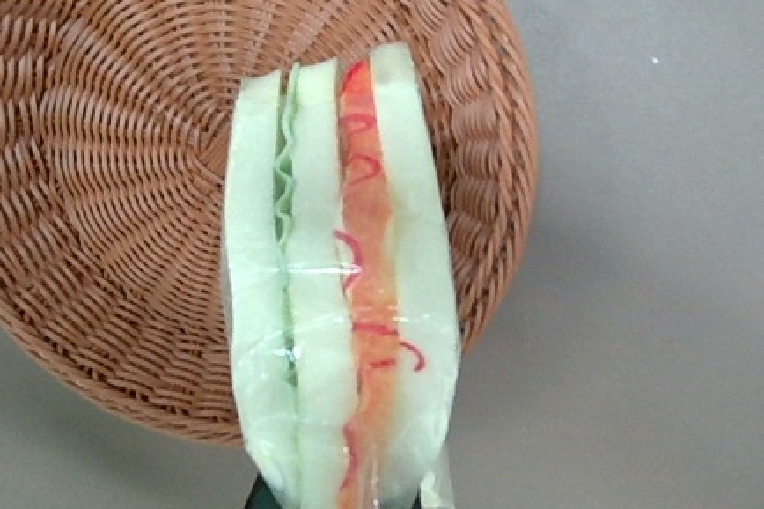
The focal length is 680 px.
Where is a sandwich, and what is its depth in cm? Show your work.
Position in the image: (338, 300)
Edges: (231, 368), (459, 350)
Size in pixels = √((459 - 231)² + (368 - 350)²) = 229 px
True size ≈ 4.5 cm
Distance from the camera = focal length · true size / size in pixels = 680 · 4.5 / 229 = 13.4 cm
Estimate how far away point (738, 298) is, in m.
0.364
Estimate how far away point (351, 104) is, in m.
0.163
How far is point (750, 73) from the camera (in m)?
0.329
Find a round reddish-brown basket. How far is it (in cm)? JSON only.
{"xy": [95, 143], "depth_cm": 35.8}
